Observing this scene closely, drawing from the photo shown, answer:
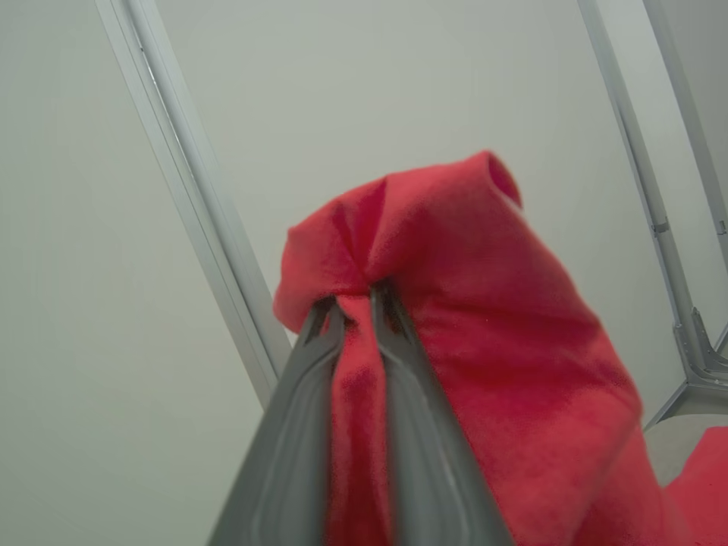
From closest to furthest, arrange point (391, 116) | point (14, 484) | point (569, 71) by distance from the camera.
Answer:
1. point (14, 484)
2. point (391, 116)
3. point (569, 71)

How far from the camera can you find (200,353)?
1.511 feet

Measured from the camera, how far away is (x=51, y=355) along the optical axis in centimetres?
39.4

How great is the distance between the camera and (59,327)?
1.313ft

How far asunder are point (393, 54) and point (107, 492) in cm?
71.9

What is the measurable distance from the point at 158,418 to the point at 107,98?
1.262 ft

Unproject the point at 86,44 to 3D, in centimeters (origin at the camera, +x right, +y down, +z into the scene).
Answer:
(-33.0, -27.2, 41.9)

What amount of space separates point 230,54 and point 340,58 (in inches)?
6.45

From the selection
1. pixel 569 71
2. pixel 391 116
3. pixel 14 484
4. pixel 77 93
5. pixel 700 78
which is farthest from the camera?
pixel 569 71

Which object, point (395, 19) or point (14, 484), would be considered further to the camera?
point (395, 19)

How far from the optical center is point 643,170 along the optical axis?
84.3 cm

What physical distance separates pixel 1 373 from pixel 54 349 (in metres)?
0.052

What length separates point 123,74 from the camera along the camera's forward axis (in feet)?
1.420

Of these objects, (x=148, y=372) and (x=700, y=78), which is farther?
(x=700, y=78)

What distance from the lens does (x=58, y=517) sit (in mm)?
385

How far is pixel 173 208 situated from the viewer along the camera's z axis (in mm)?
461

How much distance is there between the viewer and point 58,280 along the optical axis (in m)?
0.404

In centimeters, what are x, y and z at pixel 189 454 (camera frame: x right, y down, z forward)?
(-21.0, 21.9, 44.7)

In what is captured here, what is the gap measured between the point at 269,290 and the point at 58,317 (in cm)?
23.5

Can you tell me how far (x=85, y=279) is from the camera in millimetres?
415

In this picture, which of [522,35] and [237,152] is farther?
[522,35]

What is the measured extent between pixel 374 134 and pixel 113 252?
39.3cm

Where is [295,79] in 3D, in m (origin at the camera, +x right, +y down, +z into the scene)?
(-0.099, -0.281, 0.525)
